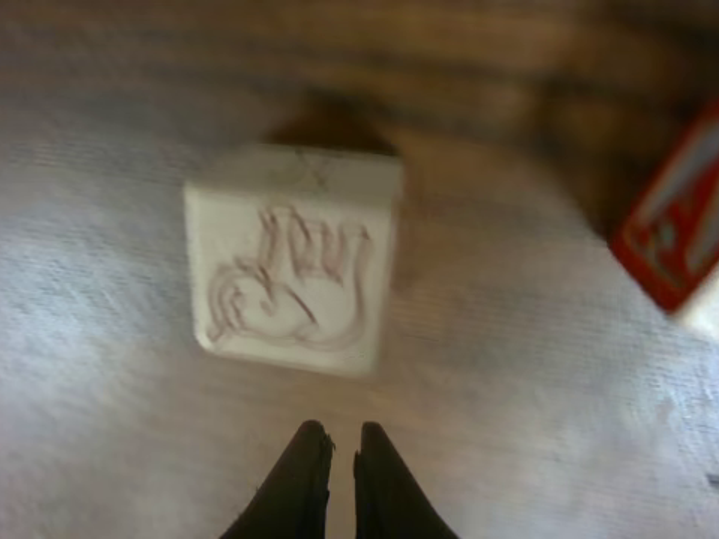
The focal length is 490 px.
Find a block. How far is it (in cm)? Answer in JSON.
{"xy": [288, 207], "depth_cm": 6.8}
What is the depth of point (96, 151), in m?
0.105
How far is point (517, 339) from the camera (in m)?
0.105
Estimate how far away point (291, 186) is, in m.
0.072
